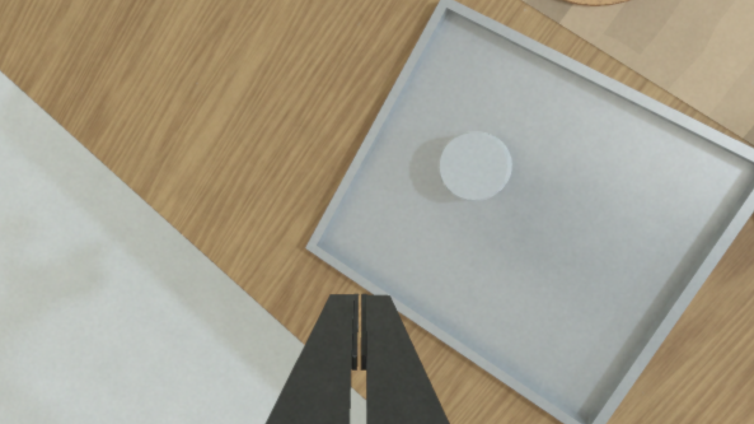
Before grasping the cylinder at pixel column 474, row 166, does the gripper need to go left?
nope
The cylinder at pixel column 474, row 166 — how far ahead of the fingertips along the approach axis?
roughly 161 millimeters
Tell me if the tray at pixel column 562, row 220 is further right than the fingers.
yep
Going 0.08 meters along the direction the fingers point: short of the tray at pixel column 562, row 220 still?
yep
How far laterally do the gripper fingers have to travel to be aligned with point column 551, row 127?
right by 111 millimeters
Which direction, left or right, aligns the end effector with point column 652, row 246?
right
